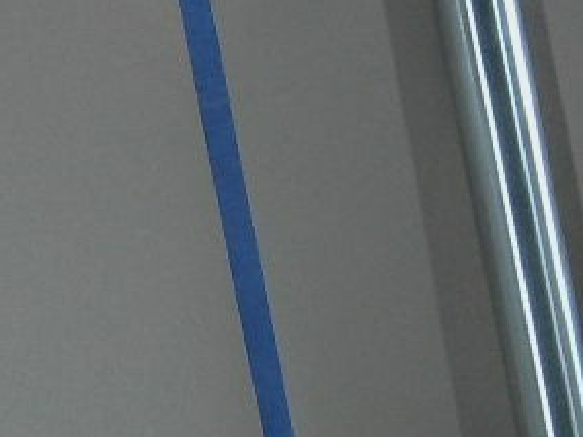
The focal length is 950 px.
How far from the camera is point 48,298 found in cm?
30.1

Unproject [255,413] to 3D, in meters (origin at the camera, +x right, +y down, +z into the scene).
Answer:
(-0.012, 0.063, 0.309)

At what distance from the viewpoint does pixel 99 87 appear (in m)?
0.296

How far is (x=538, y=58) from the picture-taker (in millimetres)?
305

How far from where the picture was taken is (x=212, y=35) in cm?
29.7

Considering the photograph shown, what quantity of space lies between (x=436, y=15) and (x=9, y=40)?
132 millimetres

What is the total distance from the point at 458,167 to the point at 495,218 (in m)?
0.023

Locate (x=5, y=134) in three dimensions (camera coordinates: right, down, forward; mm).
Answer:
(-90, -26, 295)

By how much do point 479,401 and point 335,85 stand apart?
4.42 inches

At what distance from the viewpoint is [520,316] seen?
295mm

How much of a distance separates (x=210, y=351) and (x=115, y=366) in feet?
0.101

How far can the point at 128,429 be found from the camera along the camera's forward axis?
0.306 meters

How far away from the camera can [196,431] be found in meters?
0.308

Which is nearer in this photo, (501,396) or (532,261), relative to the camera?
(532,261)

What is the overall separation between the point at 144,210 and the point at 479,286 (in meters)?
0.110

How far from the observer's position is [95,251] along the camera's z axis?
0.301 metres

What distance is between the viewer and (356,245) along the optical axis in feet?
1.005

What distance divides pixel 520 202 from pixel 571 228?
30mm

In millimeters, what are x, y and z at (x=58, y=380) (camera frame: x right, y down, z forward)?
(-75, 52, 303)
